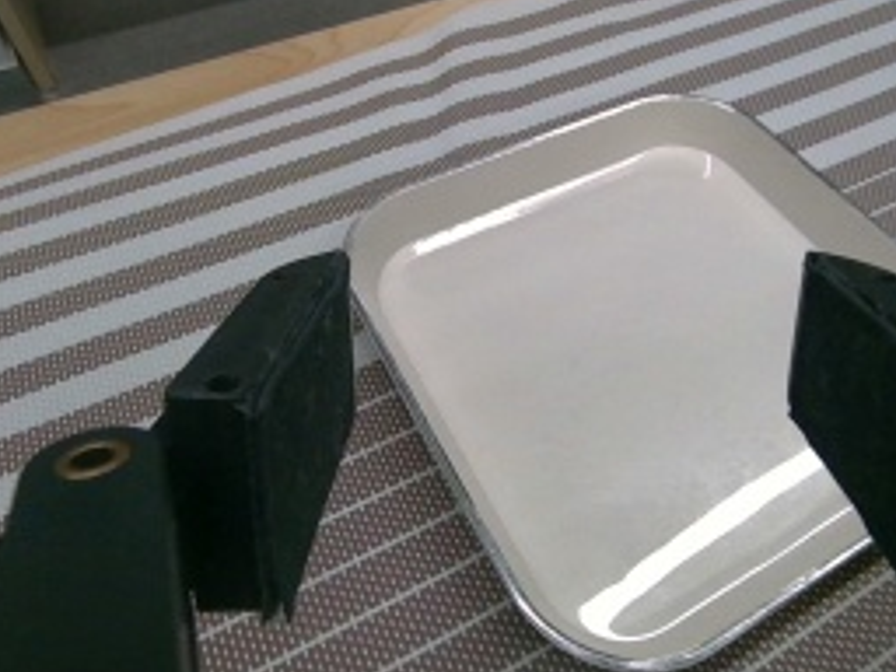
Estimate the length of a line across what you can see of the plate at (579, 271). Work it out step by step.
Physical size ≈ 15.6 cm
Edge pixels: (559, 130), (811, 578)
Size in pixels = √((811 − 559)² + (578 − 130)²) = 514 px
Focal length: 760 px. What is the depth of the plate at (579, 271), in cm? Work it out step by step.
Depth = focal length × physical size ÷ size in pixels = 760 × 15.6 ÷ 514 = 23.1 cm
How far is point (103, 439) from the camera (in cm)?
6.9
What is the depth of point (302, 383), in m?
0.079
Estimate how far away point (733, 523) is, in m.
0.188
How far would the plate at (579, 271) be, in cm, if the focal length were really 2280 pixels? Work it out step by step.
Depth = focal length × physical size ÷ size in pixels = 2280 × 15.6 ÷ 514 = 69.2 cm
